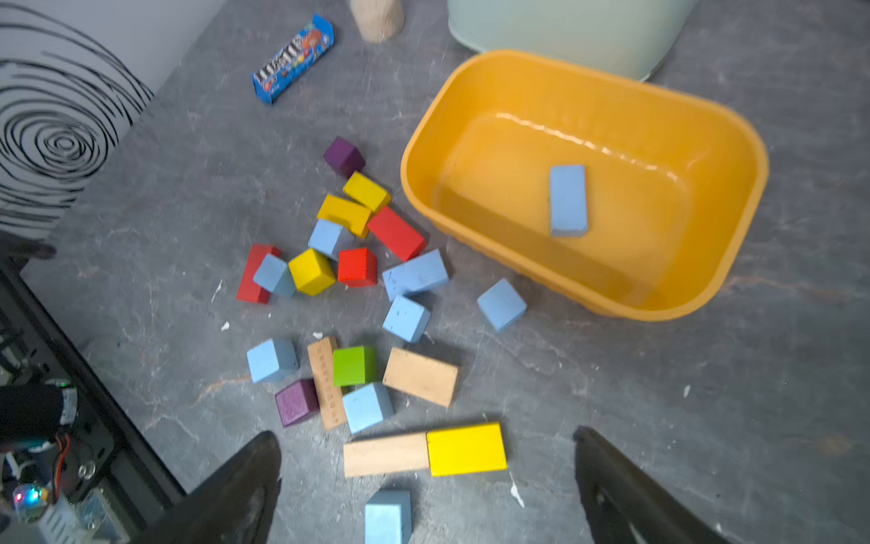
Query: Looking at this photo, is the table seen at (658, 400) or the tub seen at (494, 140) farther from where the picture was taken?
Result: the tub
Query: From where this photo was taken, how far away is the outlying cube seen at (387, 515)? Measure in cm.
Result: 23.0 cm
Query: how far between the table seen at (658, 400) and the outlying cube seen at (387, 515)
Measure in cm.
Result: 22.4 cm
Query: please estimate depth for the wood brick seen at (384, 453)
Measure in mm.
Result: 256 mm
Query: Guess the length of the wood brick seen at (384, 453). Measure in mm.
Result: 74 mm
